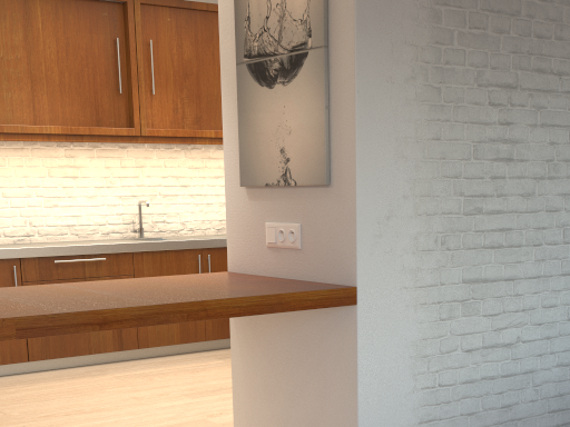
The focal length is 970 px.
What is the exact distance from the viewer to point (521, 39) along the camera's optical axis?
14.2 feet

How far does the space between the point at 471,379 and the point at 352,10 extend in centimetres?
162

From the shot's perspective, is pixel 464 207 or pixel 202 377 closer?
pixel 464 207

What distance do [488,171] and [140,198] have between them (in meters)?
4.51

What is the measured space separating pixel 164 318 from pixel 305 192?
1.01 m

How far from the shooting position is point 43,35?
742cm

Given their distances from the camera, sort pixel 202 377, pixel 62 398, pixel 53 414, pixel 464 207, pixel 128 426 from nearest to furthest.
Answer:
pixel 464 207
pixel 128 426
pixel 53 414
pixel 62 398
pixel 202 377

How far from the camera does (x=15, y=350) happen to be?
703 centimetres

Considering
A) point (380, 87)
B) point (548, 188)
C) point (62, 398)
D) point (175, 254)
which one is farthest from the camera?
point (175, 254)

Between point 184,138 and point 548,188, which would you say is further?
point 184,138

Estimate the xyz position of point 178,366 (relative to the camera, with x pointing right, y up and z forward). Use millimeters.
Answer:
(-807, -1145, 7297)

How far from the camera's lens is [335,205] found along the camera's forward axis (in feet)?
13.0

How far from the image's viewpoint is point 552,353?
4526 millimetres

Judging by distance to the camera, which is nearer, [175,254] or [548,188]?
[548,188]

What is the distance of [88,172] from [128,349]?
1471 mm

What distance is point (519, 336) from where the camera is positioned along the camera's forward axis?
4392mm

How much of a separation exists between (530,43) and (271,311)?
1.72m

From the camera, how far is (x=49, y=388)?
6.55 m

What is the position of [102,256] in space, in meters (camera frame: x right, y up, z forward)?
(-1.36, -0.33, 7.42)

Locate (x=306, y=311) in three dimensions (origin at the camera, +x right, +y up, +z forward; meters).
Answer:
(0.09, -0.42, 4.15)

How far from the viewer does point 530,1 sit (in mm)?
4362

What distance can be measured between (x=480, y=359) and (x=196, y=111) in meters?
4.36

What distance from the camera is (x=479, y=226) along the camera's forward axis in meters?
4.23
